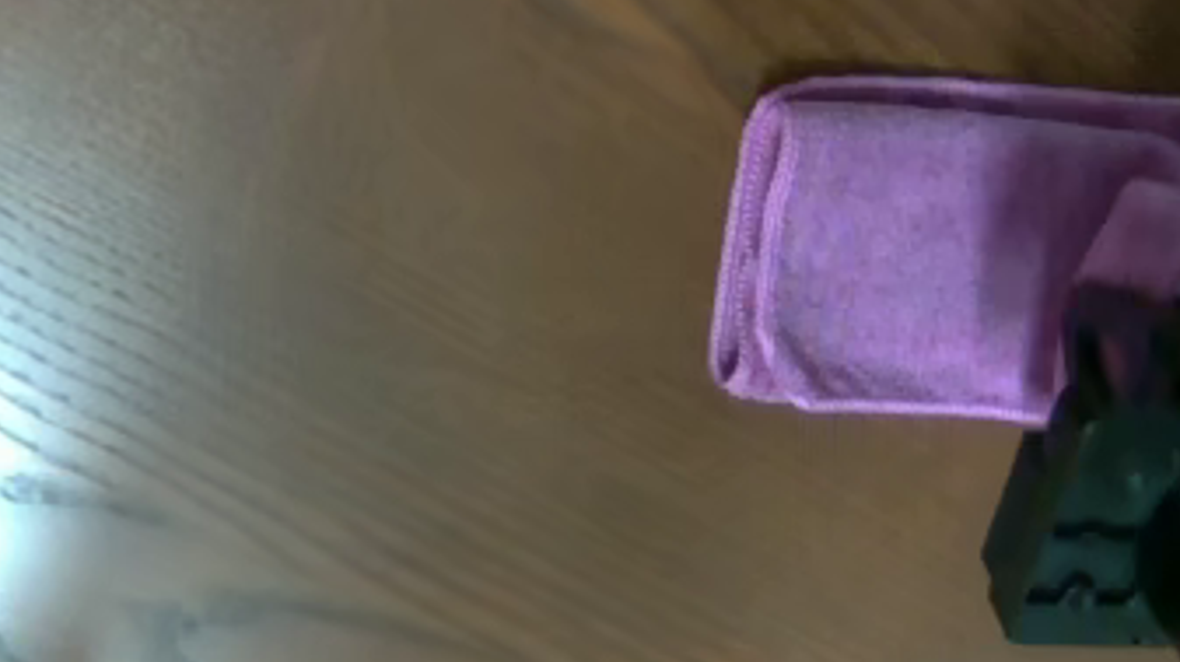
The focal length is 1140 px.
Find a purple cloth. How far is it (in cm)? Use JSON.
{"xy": [943, 197], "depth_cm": 35.6}
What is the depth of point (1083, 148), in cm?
35.7
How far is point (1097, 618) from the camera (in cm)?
24.6
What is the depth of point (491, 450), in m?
0.354
